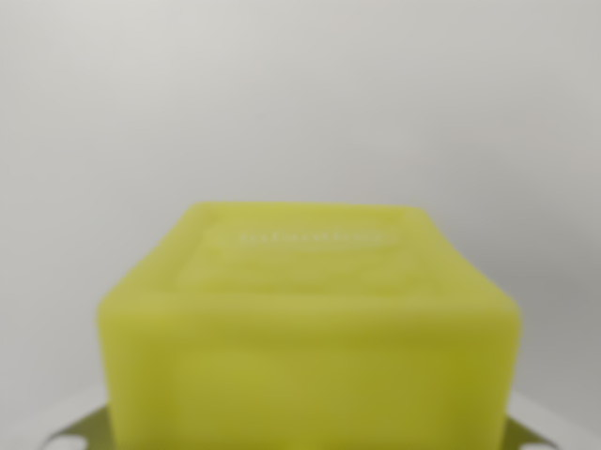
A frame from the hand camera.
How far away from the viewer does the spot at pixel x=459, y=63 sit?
Roughly 262 mm from the viewpoint.
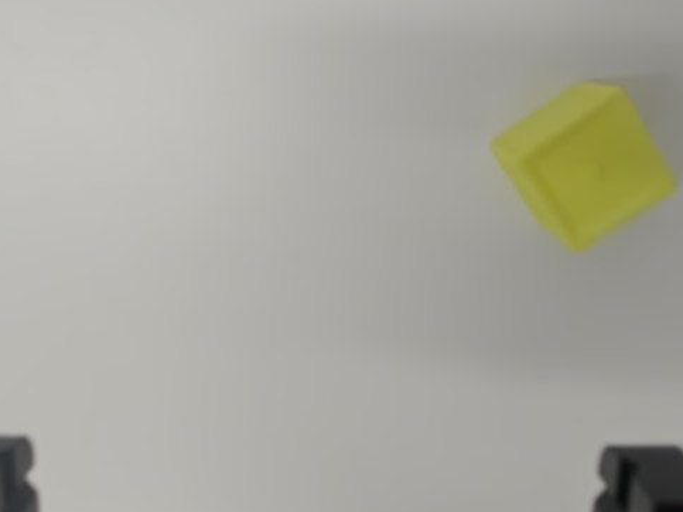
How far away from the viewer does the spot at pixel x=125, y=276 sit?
Roughly 395 mm from the viewpoint.
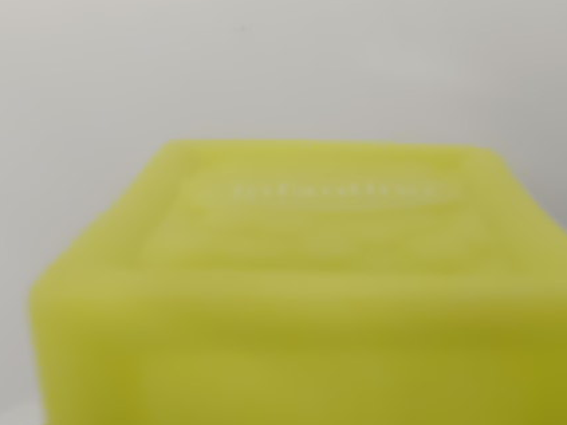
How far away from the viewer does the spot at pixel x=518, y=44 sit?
Roughly 197 mm from the viewpoint.
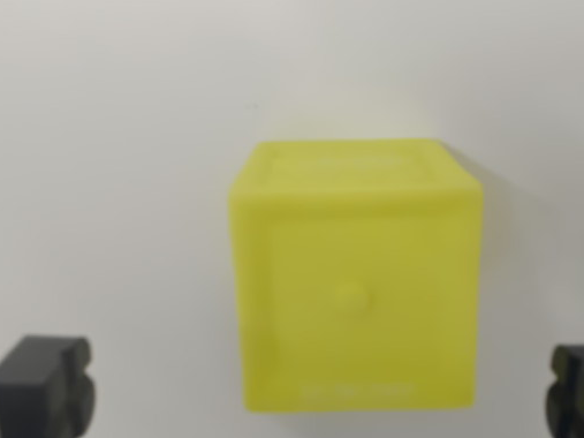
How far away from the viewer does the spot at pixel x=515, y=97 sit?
Roughly 163 mm from the viewpoint.
